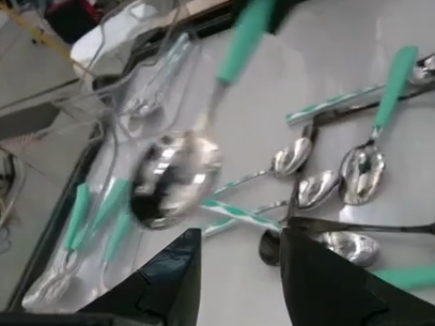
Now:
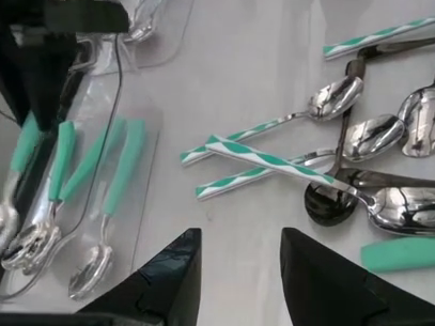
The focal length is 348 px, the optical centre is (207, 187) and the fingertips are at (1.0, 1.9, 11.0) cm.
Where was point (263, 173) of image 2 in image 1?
[229, 223]
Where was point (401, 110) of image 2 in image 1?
[343, 165]
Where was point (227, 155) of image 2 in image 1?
[200, 209]
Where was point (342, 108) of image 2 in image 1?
[295, 166]
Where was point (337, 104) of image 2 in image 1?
[290, 162]
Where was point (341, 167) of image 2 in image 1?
[292, 215]
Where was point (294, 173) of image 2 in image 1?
[252, 222]
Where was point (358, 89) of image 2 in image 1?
[307, 149]
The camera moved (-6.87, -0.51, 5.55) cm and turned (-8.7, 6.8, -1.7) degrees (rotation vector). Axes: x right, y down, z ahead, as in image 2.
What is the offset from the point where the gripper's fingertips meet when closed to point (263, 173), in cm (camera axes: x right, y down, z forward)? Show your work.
In image 1: (229, 223)
Lens distortion: small
Corrected for the turn = (229, 223) rotated by (8.7, -6.8, 1.7) degrees = (187, 170)
Parallax in x = 187 - 263 = -76 px
Pixels from centre = 187 - 207 = -20 px
Depth = (focal length · move right - pixels from centre · move ahead) / parallax = (348 · (-6.87) - (-20) · 5.55) / (-76) = (-2390.76 - (-111)) / (-76) = -2279.76 / (-76) = 30.0 cm
Right of the camera = (x - centre x) · depth / focal length = (263 - 207) · 30.0 / 348 = 4.8 cm
Down from the camera = (y - centre y) · depth / focal length = (173 - 187) · 30.0 / 348 = -1.2 cm
From the fingertips = (right, down, depth) - fingertips = (4.8, -1.2, 30.0) - (1.0, 1.9, 11.0) = (3.8, -3.1, 19.0) cm
Between the fingers? no
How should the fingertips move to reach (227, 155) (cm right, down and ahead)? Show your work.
In image 1: (200, 209)
Lens distortion: small
Corrected for the turn = (200, 209) rotated by (8.7, -6.8, 1.7) degrees = (158, 155)
Parallax in x = 158 - 227 = -69 px
Pixels from centre = 158 - 207 = -49 px
Depth = (focal length · move right - pixels from centre · move ahead) / parallax = (348 · (-6.87) - (-49) · 5.55) / (-69) = (-2390.76 - (-271.95)) / (-69) = -2118.81 / (-69) = 30.7 cm
Right of the camera = (x - centre x) · depth / focal length = (227 - 207) · 30.7 / 348 = 1.8 cm
Down from the camera = (y - centre y) · depth / focal length = (155 - 187) · 30.7 / 348 = -2.8 cm
From the fingertips = (right, down, depth) - fingertips = (1.8, -2.8, 30.7) - (1.0, 1.9, 11.0) = (0.8, -4.7, 19.7) cm
Between the fingers? no
